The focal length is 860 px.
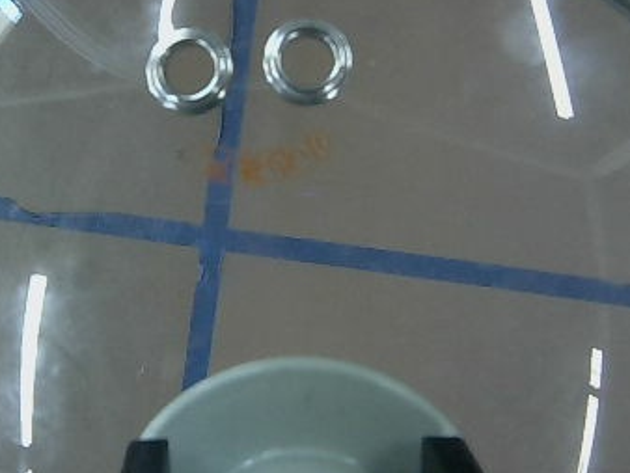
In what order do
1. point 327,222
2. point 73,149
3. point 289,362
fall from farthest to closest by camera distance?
point 327,222, point 73,149, point 289,362

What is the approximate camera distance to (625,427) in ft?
1.199

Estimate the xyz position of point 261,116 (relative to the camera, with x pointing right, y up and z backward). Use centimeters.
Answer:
(-2.0, 4.5, -31.8)

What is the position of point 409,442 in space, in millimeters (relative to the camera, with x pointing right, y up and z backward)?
(16, -36, -156)

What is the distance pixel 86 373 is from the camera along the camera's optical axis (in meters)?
0.327

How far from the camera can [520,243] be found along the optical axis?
35.3cm

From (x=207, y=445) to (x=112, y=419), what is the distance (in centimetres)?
18.9

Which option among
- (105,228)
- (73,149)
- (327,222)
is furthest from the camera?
(327,222)

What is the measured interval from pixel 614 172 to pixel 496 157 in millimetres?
45

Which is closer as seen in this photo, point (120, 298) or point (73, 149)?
point (73, 149)

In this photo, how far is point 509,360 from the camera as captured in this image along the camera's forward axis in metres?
0.368

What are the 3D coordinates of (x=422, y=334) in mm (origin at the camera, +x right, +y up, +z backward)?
(44, -40, -365)

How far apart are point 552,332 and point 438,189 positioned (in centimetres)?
7.9

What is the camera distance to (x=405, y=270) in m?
0.359

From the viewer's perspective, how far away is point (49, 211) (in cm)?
31.0

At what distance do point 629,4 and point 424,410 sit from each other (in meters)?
0.097

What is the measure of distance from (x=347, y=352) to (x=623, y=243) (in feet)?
0.387

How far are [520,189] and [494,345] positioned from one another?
0.223 feet

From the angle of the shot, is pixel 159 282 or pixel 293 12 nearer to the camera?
pixel 293 12

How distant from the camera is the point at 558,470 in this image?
36.8cm

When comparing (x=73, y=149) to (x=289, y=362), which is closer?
(x=289, y=362)

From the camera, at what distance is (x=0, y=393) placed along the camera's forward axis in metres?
0.302

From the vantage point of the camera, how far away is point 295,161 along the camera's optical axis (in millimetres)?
329
